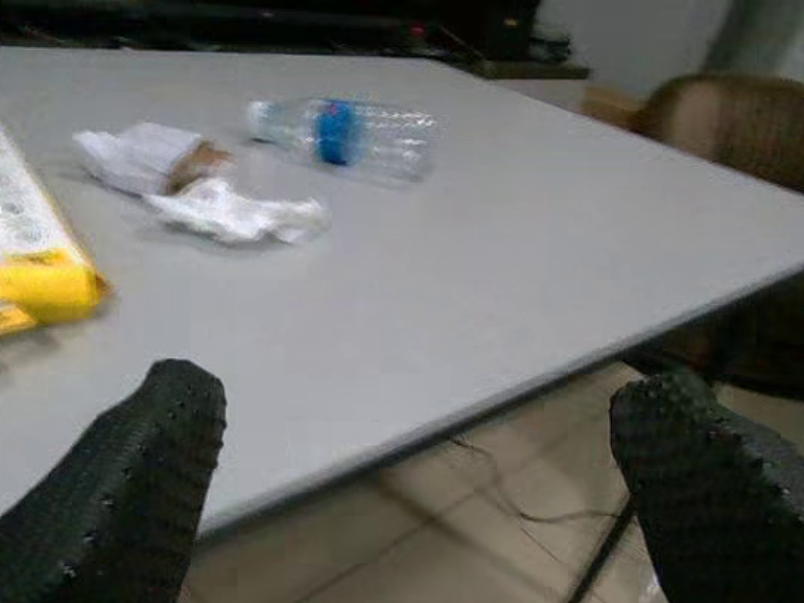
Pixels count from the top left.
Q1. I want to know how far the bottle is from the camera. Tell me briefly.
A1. The depth of the bottle is 46.9cm.

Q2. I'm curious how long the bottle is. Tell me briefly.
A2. Measured along its longest side, the bottle is about 15.4cm.

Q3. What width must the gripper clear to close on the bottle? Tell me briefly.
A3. To grasp the bottle, the gripper must open about 4.8cm.

